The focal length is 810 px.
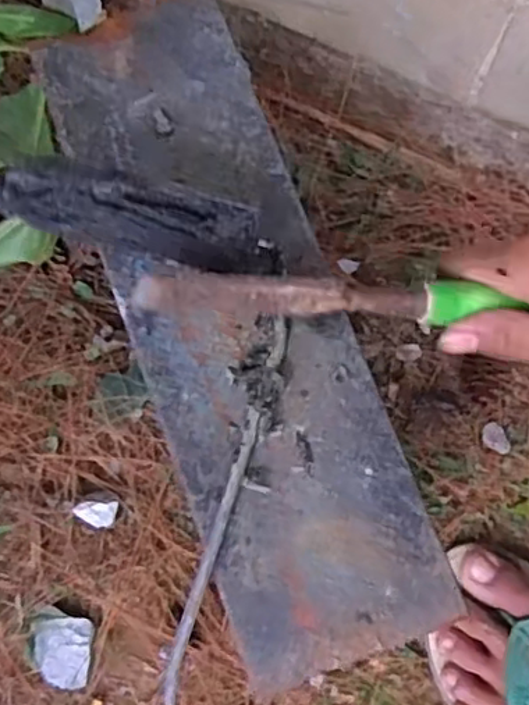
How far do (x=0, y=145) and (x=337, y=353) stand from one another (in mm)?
319

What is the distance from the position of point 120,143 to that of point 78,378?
0.20 metres

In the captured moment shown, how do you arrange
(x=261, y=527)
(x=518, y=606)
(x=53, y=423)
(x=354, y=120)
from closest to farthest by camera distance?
(x=261, y=527) → (x=518, y=606) → (x=53, y=423) → (x=354, y=120)

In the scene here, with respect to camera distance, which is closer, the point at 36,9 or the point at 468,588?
the point at 468,588

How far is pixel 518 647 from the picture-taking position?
486 millimetres

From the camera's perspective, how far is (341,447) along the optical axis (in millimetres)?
368

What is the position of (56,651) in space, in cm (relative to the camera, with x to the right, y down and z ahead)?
(-13.5, 19.4, 51.3)

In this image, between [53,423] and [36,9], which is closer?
[53,423]

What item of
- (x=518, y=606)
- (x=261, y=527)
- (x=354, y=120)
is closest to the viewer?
(x=261, y=527)

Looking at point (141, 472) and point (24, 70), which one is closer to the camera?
point (141, 472)

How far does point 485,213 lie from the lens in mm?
595

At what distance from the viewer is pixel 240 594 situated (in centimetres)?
34.8

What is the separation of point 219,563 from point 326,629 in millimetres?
55

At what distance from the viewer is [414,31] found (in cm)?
58.5

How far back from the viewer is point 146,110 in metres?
0.42

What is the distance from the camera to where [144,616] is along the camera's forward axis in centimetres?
52.2

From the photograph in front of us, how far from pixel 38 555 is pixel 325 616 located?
25.7cm

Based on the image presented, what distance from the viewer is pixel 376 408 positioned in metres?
0.37

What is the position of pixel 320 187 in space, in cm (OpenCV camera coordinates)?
(4.2, -12.3, 61.6)

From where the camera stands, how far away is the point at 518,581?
508 mm

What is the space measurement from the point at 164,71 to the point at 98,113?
40 millimetres

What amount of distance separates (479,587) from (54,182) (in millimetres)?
359

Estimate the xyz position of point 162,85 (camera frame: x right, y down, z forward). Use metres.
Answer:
(-0.052, -0.134, 0.421)
